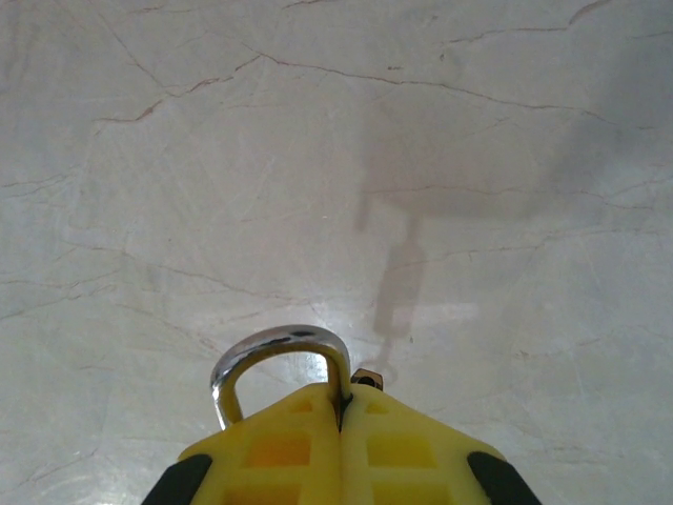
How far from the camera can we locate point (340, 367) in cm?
8.3

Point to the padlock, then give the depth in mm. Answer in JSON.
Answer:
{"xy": [276, 339], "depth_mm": 82}

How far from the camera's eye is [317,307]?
0.508ft

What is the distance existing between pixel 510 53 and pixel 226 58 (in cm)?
8.8

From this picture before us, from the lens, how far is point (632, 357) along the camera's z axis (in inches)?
5.41

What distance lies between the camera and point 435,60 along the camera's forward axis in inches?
4.82

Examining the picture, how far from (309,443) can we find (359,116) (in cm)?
9.9

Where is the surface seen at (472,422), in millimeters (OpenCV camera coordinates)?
(54, 64, 157)

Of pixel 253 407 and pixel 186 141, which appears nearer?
pixel 186 141

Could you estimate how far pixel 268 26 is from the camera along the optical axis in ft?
0.422

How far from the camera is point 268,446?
0.235 feet

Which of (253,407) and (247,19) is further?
(253,407)

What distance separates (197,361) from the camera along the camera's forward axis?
173 mm

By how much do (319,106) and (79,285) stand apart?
126mm

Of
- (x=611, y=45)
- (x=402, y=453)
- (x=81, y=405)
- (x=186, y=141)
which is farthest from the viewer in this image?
(x=81, y=405)

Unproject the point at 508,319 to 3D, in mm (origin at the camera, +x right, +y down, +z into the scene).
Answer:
(61, 23, 142)

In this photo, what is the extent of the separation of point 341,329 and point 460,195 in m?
0.065

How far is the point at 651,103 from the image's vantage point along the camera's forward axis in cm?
11.5
